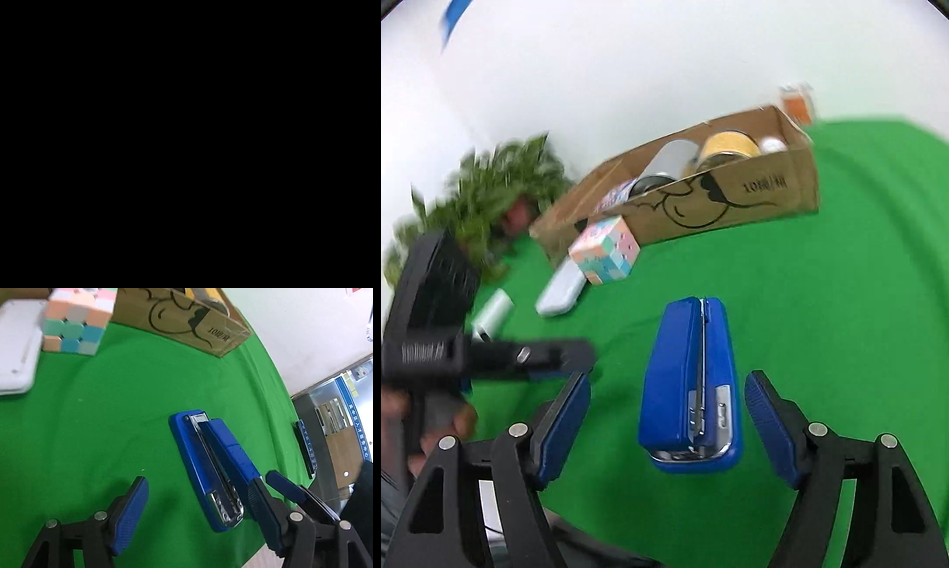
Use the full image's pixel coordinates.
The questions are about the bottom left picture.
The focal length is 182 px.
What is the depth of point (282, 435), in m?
0.390
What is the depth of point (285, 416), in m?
0.462
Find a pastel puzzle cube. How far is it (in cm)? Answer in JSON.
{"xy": [78, 315], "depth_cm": 9.4}
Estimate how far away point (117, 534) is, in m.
0.065
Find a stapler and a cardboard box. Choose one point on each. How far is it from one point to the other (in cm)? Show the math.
Stapler: pixel (211, 465), depth ≈ 16.9 cm
Cardboard box: pixel (178, 315), depth ≈ 18.7 cm
Gap in the image plane ≈ 17.4 cm
Depth gap = 18.7 − 16.9 = 1.8 cm
Straight-line distance = √(gap in the image plane² + depth gap²) = √(17.4² + 1.8²) = 17.5 cm
